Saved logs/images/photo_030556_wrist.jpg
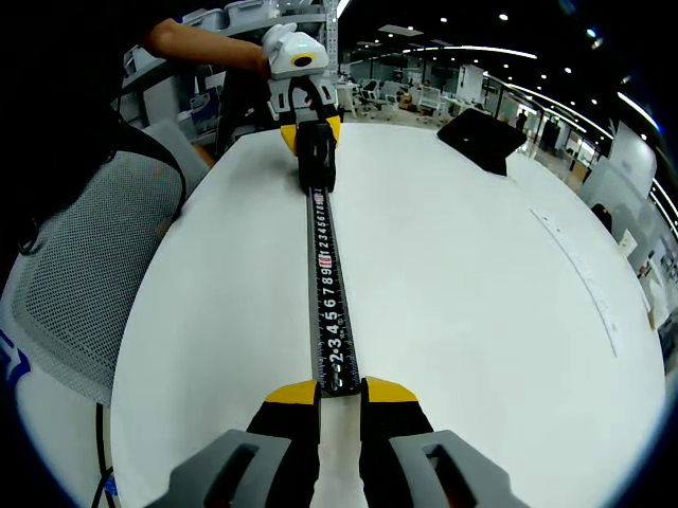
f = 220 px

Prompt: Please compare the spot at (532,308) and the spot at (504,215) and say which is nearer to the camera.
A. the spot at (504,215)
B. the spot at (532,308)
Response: B

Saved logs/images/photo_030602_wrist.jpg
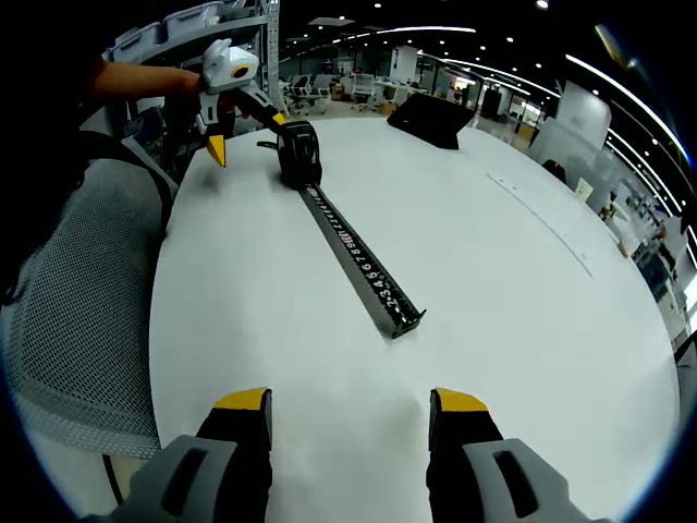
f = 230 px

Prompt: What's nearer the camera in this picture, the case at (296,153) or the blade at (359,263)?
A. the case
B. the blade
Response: B

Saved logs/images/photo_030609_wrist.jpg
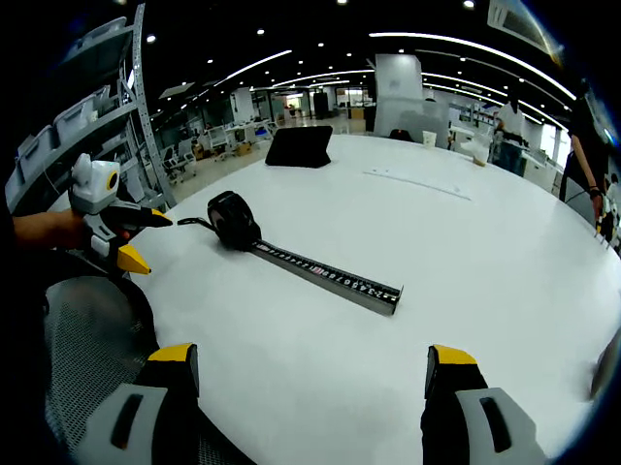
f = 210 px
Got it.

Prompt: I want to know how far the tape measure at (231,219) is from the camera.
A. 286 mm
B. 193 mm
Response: A

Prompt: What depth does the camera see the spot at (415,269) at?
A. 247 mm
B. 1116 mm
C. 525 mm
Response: A

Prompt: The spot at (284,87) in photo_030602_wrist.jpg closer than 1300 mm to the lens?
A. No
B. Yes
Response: A

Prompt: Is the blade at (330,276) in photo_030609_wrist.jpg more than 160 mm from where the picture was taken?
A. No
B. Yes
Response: B

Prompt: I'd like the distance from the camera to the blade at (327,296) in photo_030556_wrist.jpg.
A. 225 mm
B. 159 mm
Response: B

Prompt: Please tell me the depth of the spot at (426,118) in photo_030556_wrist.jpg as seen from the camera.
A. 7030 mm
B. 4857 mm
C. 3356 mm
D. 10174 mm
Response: C

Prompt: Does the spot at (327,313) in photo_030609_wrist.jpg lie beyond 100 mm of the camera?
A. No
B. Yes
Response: B

